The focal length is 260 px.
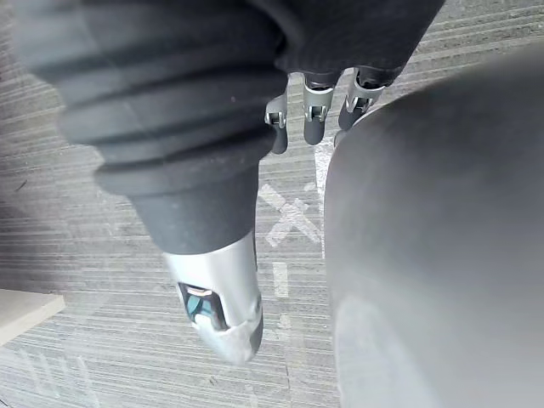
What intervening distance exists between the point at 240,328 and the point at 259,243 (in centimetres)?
70.6

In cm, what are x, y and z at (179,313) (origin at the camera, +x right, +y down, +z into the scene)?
(-30.6, 35.4, 91.9)

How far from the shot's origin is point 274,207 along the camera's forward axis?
731mm

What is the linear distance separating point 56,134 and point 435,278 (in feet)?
3.759

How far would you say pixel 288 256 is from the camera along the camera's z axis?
0.756m

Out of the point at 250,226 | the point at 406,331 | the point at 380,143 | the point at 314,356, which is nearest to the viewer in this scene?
the point at 250,226

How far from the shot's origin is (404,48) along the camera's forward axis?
10.8cm

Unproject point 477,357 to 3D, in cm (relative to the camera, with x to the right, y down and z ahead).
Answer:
(5.7, 3.8, 6.8)

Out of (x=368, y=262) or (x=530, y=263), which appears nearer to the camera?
(x=530, y=263)

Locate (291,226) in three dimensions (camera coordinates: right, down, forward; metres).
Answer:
(0.073, 0.035, 0.731)

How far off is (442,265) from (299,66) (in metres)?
0.077

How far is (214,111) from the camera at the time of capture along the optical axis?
0.046 meters

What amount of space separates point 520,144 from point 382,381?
0.092 m

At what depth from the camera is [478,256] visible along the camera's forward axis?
78mm

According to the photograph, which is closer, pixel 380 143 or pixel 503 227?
pixel 503 227

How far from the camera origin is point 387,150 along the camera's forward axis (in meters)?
0.131

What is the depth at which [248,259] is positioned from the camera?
64mm

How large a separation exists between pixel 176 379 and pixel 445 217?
1190 mm

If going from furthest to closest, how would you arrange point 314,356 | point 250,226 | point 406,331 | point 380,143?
point 314,356 → point 380,143 → point 406,331 → point 250,226

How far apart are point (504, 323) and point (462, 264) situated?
0.019 metres

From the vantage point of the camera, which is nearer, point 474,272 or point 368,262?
point 474,272

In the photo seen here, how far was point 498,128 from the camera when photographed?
91mm

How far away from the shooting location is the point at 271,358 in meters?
0.862
